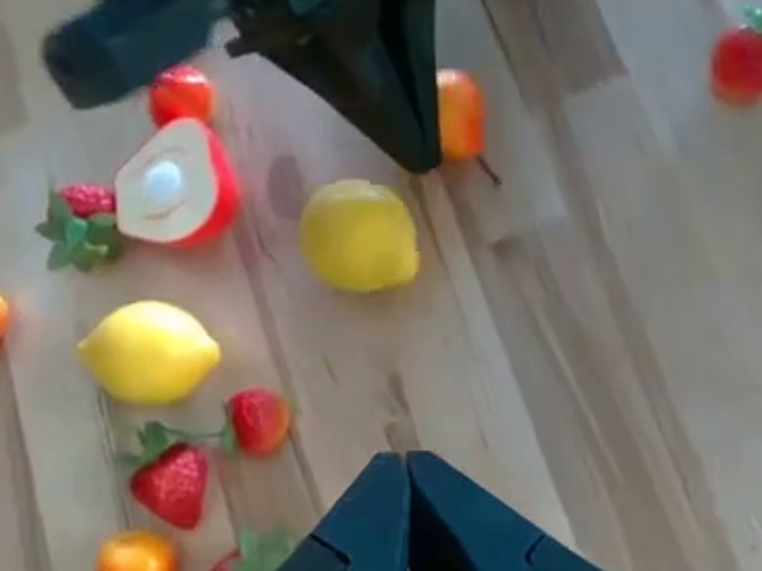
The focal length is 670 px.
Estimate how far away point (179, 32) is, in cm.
16.8
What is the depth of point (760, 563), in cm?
24.3
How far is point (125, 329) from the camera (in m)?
0.270
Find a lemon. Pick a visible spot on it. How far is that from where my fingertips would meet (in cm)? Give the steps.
Where the fingertips would meet: pixel (415, 474), depth ~ 10.9 cm
Lemon: pixel (150, 351), depth ~ 26.6 cm
Forward = object depth - fingertip depth = 26.6 - 10.9 = 15.7 cm
Right of the fingertips ~ -9.0 cm
Down from the fingertips ~ -2.2 cm
Total distance = sqrt(forward**2 + right**2 + down**2) = sqrt(15.7**2 + (-9.0)**2 + (-2.2)**2) = 18.2 cm
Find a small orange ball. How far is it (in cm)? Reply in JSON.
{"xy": [135, 557], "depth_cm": 26.6}
